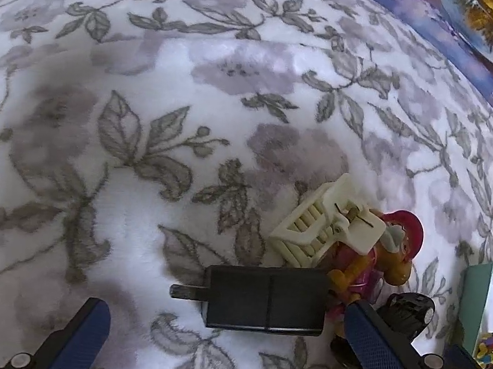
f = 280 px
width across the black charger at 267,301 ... 2.7 cm
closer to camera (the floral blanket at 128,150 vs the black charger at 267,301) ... The black charger
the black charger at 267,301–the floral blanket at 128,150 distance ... 10.9 cm
